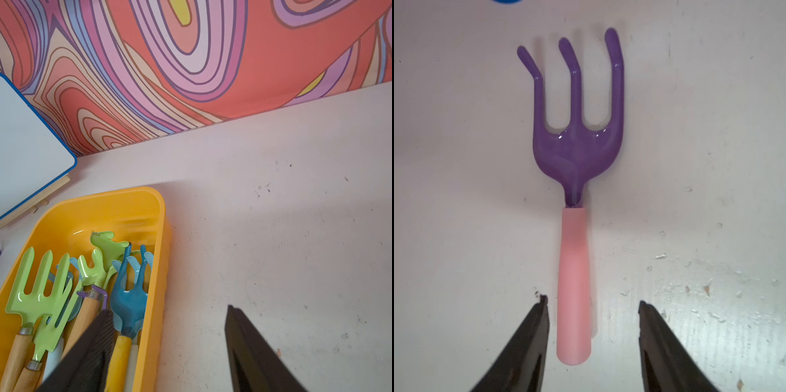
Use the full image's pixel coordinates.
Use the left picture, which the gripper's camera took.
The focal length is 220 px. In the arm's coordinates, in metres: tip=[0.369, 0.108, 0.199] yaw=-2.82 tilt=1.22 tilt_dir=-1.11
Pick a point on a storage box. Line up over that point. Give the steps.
Storage box: pixel (157, 288)
Spot straight below the gripper: (235, 372)
Gap right in the picture ≈ -0.068 m
Gap up in the picture ≈ 0.069 m
Picture right, in the arm's axes = (cos(yaw), sin(yaw)) = (cos(-2.82), sin(-2.82)) = (-0.949, -0.316)
Picture up, in the arm's axes = (-sin(yaw), cos(yaw)) = (0.316, -0.949)
Move = gap right × picture right + gap up × picture up = -0.068 × (-0.949, -0.316) + 0.069 × (0.316, -0.949) = (0.086, -0.044) m
Target = tip + move = (0.369, 0.108) + (0.086, -0.044) = (0.455, 0.064) m
Length of the move = √(0.086² + (-0.044)²) = 0.097 m
Already lined up (within 0.02 m)? 0.097 ≥ 0.02, so no
